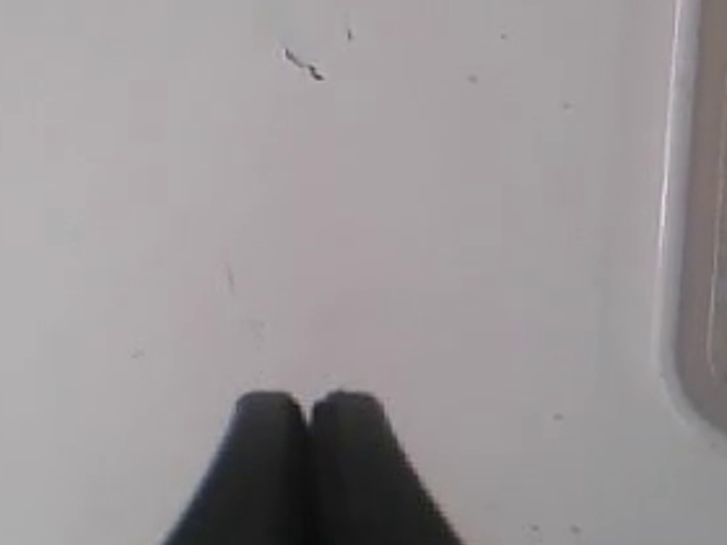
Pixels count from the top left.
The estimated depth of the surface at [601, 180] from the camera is 38 cm.
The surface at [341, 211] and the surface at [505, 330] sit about 6 cm from each other.
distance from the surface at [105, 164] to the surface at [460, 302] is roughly 11 cm
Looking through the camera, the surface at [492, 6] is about 38 cm away.
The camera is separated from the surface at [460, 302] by 38 cm.
